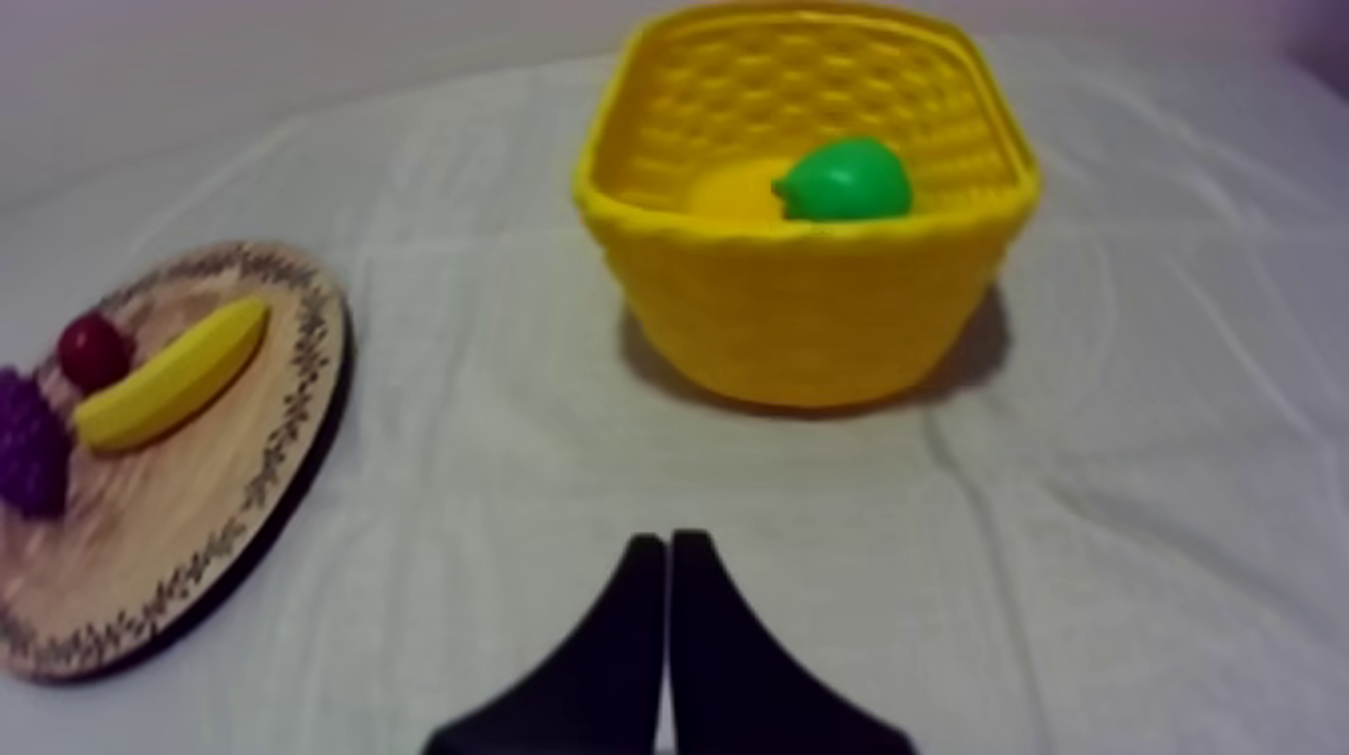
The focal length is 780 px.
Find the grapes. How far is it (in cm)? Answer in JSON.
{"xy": [25, 446], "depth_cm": 31.2}
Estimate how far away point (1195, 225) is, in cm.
40.3
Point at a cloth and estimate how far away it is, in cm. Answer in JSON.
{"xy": [1125, 523], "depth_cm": 28.3}
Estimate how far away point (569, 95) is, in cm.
54.9
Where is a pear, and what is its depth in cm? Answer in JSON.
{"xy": [844, 179], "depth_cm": 36.3}
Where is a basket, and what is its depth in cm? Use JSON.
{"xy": [803, 302], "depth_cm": 27.3}
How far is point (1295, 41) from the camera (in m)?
0.556
